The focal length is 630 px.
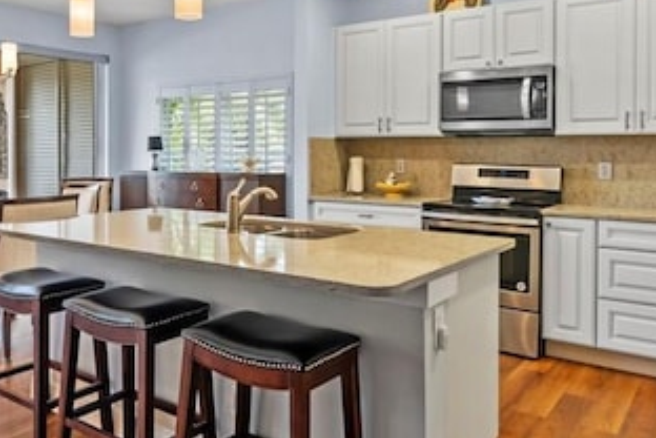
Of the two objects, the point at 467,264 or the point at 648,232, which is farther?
the point at 648,232

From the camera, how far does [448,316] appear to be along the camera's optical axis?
82.0 inches

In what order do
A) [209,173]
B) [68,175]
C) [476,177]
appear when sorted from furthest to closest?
[68,175]
[209,173]
[476,177]

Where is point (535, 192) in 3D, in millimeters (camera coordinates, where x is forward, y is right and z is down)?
(4394, 1373, -202)

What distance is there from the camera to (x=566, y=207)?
13.3 feet

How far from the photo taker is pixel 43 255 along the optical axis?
302cm

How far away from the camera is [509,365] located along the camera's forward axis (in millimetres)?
3903

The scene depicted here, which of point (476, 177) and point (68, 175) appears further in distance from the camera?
point (68, 175)

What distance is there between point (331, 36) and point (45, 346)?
3274 millimetres

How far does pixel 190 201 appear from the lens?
5.77 metres

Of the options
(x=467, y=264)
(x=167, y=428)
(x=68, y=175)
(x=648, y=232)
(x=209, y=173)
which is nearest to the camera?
(x=467, y=264)

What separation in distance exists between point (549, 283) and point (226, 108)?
340cm

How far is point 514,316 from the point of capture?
402 centimetres

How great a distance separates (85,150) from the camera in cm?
672

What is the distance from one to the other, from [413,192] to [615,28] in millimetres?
1795

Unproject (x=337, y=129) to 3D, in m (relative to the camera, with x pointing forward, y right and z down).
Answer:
(4.90, 0.06, -0.72)

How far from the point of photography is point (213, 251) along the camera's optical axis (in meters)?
2.16

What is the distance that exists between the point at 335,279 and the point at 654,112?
286 centimetres

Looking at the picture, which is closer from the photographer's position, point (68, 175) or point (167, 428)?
point (167, 428)

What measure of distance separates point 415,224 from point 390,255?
218cm

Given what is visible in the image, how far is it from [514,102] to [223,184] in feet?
8.52

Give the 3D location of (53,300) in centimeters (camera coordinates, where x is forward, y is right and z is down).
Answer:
(248, -111, 32)

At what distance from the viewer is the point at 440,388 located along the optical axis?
2.01m
